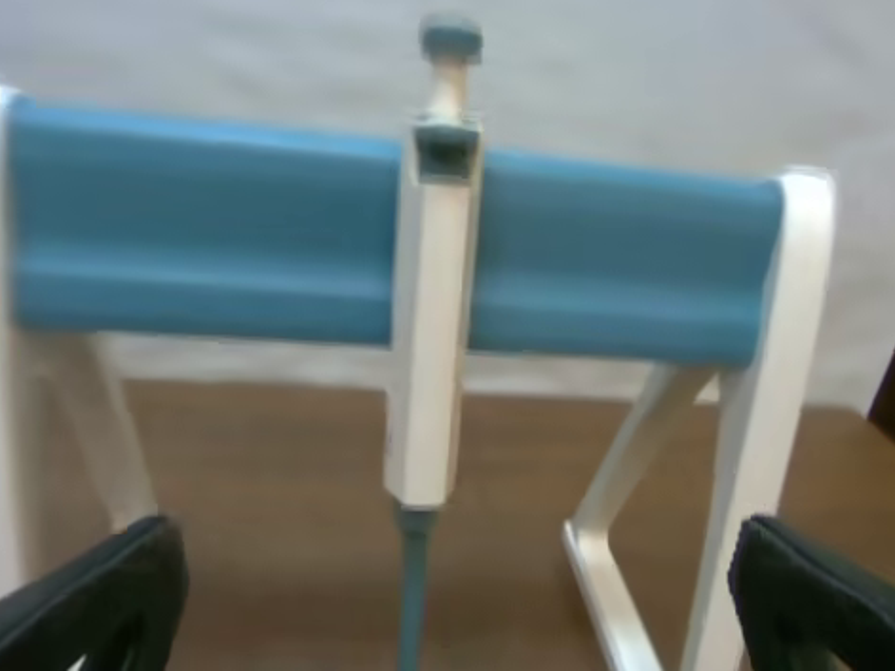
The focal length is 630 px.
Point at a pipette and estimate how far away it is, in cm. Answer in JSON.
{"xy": [432, 312], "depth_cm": 21.3}
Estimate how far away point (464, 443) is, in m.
0.517
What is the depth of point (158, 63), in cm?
42.7
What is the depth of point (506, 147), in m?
0.484
